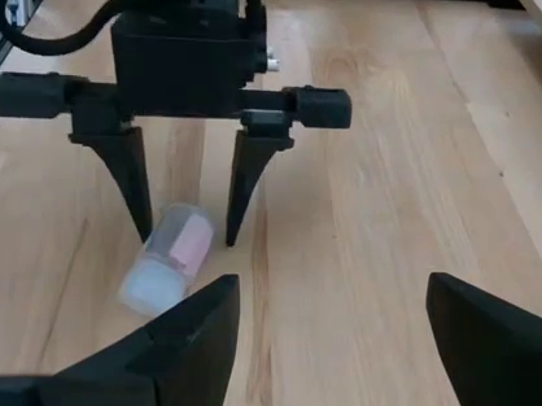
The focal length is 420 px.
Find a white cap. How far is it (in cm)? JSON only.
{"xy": [153, 291], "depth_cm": 23.3}
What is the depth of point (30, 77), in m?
0.204
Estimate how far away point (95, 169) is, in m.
0.300
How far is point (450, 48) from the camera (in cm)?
44.7
